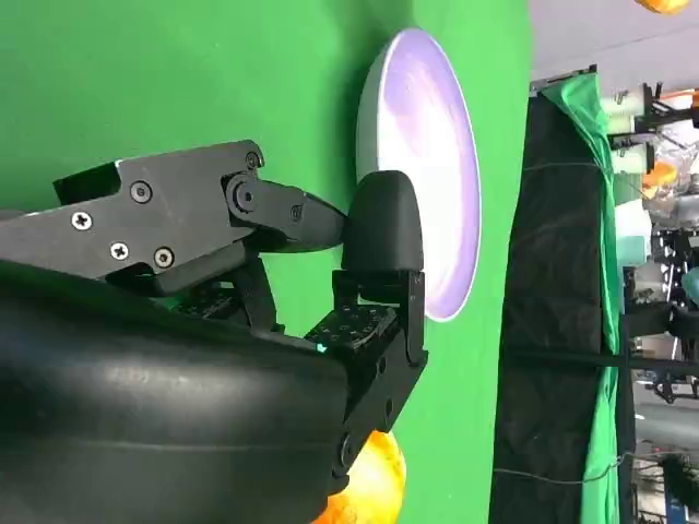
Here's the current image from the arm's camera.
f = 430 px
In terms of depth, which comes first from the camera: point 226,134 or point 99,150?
point 99,150
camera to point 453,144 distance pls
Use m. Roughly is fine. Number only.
0.34
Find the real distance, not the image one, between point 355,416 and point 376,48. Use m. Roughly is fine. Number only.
0.27
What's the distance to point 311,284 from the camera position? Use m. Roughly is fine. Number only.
0.23
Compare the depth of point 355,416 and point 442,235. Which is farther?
point 442,235
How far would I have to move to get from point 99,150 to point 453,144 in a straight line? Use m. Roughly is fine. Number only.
0.27
